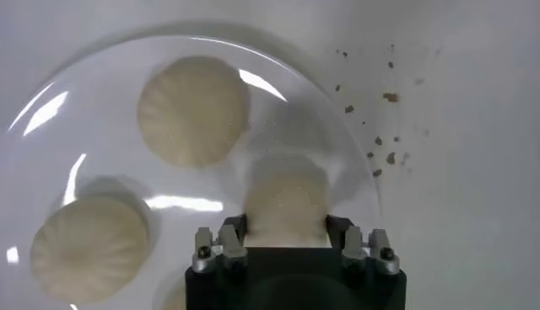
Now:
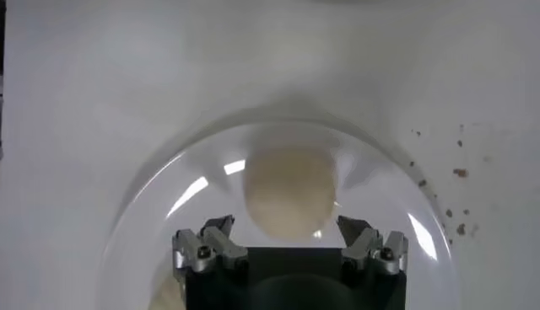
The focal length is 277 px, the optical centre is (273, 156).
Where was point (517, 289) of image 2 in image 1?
[447, 217]
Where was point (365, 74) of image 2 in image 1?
out of view
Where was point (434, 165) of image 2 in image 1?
[363, 89]
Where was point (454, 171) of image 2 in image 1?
[384, 96]
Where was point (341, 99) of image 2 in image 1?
[258, 18]
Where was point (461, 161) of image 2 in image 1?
[392, 85]
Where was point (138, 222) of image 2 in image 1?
[32, 157]
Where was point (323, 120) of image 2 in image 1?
[238, 41]
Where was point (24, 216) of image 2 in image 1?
out of view
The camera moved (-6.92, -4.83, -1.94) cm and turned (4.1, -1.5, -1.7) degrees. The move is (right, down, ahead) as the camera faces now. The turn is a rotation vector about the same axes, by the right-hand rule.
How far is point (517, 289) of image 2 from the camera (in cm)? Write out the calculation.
Same point in image 1: (447, 217)
Lens distortion: small
Corrected for the turn = (447, 217) rotated by (-4.1, 1.5, 1.7) degrees = (459, 245)
Shift in x = 459 - 517 = -58 px
Pixels from centre = 459 - 273 = 186 px
Depth = (focal length * move right - pixels from centre * move ahead) / shift = (277 * (-6.92) - 186 * (-1.94)) / (-58) = (-1916.84 - (-360.84)) / (-58) = -1556 / (-58) = 26.8 cm
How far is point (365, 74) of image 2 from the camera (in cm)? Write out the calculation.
Same point in image 1: out of view, so can't triangulate
Depth by eye ≈ 26.9 cm
